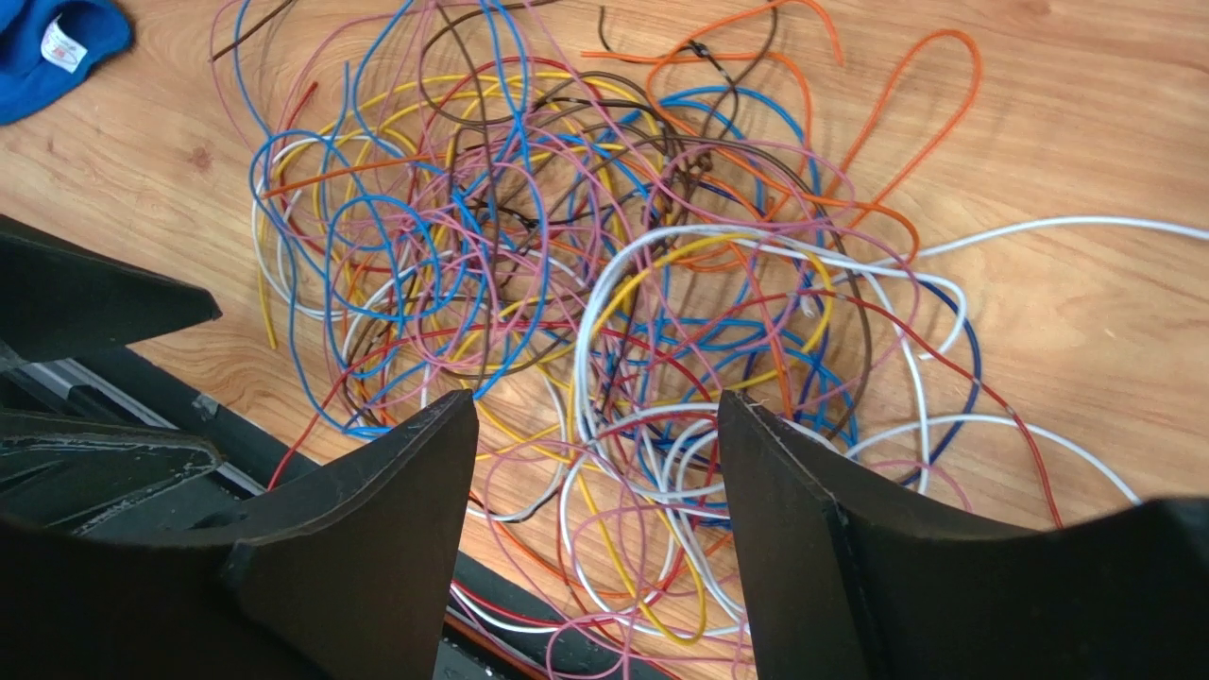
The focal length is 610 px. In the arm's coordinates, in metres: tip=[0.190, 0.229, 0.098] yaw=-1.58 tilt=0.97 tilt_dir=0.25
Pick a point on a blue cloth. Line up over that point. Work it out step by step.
Blue cloth: at (35, 81)
Where the gripper would land: (672, 393)
Error right in the picture ≈ -0.385 m
Error up in the picture ≈ 0.180 m
Picture right, in the arm's axes = (cos(yaw), sin(yaw)) = (cos(-1.58), sin(-1.58)) = (-0.009, -1.000)
Picture up, in the arm's axes = (-sin(yaw), cos(yaw)) = (1.000, -0.009)
Move = error right * picture right + error up * picture up = -0.385 * (-0.009, -1.000) + 0.180 * (1.000, -0.009) = (0.183, 0.383) m
Target = tip + move = (0.190, 0.229) + (0.183, 0.383) = (0.373, 0.612) m
Length of the move = sqrt(0.183^2 + 0.383^2) = 0.424 m
Lined up to begin with (within 0.02 m)? 0.424 >= 0.02, so no
